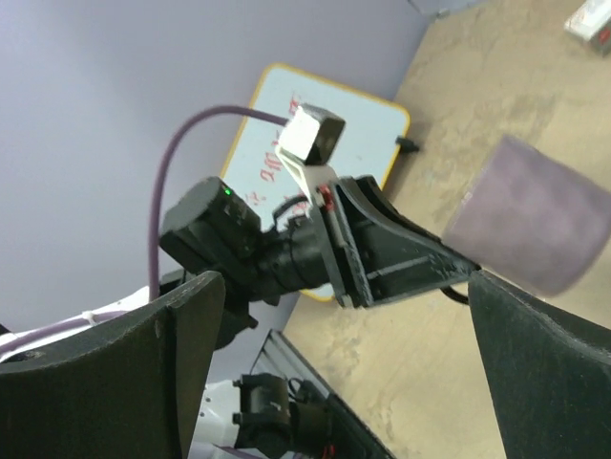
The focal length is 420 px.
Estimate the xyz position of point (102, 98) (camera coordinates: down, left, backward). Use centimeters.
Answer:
(-20.3, 31.2, -67.9)

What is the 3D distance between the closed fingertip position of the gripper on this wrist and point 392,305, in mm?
456

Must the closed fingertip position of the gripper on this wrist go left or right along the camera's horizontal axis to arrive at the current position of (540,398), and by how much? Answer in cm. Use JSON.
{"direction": "right", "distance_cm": 3.9}

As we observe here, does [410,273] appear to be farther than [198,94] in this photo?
No

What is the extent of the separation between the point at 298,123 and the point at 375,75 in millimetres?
602

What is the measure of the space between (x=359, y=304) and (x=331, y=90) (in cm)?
49.7

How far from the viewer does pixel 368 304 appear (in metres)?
0.31

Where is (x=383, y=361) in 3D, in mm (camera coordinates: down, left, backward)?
(180, -106, -553)

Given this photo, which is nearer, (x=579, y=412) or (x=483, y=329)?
(x=579, y=412)

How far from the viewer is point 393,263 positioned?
1.011 ft

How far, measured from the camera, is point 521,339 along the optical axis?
0.10 meters

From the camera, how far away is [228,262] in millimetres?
350

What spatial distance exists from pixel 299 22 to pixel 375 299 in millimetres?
639

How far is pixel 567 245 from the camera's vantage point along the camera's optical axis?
23.0cm

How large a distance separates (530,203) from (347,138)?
0.49m

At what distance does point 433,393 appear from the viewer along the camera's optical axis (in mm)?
460

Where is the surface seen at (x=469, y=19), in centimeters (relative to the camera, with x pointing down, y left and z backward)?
(-37.7, -29.4, -71.9)

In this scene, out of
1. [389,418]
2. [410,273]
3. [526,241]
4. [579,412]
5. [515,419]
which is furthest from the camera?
[389,418]

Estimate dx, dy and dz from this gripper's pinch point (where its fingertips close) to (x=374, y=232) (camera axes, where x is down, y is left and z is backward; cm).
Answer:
(-1.5, -3.8, -16.1)

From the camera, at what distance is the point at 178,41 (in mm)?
705

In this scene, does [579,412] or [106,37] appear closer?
[579,412]

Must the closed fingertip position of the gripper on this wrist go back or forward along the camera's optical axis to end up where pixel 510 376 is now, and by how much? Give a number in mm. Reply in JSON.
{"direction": "back", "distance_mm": 43}

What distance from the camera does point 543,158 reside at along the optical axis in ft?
0.80

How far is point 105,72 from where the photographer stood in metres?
0.68

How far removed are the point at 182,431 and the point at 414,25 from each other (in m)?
0.93

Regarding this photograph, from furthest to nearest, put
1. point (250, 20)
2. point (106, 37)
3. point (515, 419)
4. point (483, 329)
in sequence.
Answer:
point (250, 20) > point (106, 37) > point (483, 329) > point (515, 419)

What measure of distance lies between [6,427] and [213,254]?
0.28m
